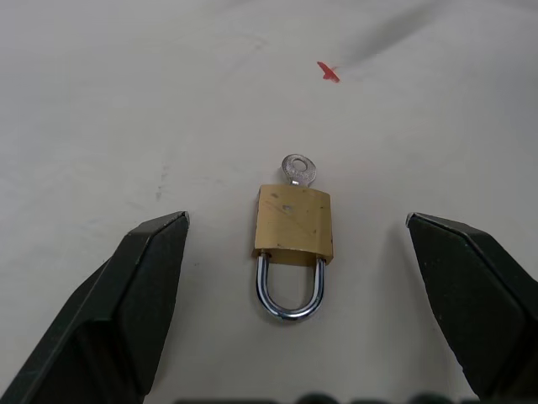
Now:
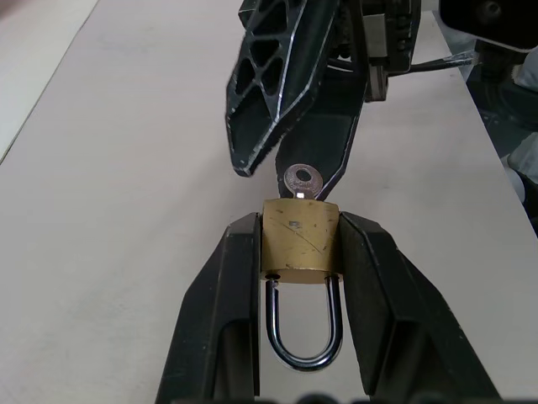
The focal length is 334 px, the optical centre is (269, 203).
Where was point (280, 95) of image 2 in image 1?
moved
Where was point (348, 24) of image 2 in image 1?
out of view
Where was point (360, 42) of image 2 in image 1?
out of view
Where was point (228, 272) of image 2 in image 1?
on the gripper
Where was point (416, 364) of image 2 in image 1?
on the gripper
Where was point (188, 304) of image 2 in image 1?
on the gripper
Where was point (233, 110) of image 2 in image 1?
moved
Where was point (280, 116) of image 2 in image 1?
moved
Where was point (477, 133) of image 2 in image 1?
out of view
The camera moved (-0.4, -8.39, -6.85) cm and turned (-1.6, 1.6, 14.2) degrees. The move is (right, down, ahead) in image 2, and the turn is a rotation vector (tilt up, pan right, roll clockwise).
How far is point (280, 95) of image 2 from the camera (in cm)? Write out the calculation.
Match in image 1: it moved, so can't triangulate
Depth by eye ~ 7.8 cm
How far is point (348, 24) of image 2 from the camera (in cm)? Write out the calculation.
Match in image 1: out of view, so can't triangulate
Depth by eye ~ 10.7 cm
